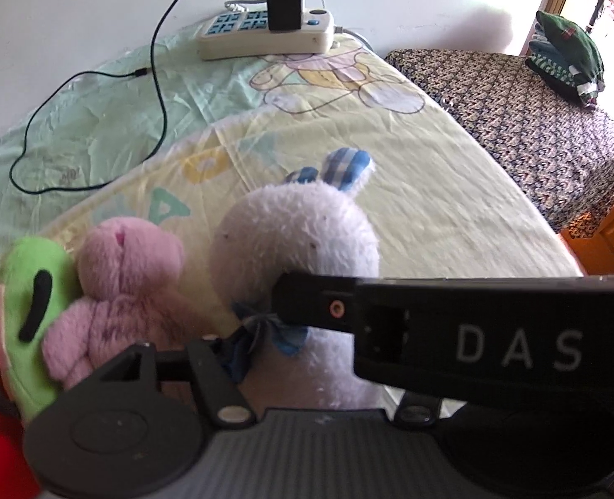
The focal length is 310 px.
Between the power strip at x=266, y=30 and the yellow bedsheet at x=441, y=189, which is at greater depth?
=> The power strip.
Give me the range from the camera to the white plush bunny at x=296, y=238. Roughly is fine.
=> About 11 cm.
From where this photo was taken, how far away is the patterned cover at x=524, y=131? Roughly is fine.
=> About 44 cm.
Need to know how much deeper pixel x=383, y=220 is than the pink plush at x=125, y=272. Roughly is fine.
=> About 7 cm.
Estimate the camera's range to pixel x=378, y=146. Roughly is fine.
=> About 23 cm.
I wonder if pixel x=488, y=115 is further away from the camera than pixel x=395, y=174. Yes or no?
=> Yes.
How far is pixel x=196, y=266 from me, looking through this camera? Roughly is fine.
=> About 19 cm.
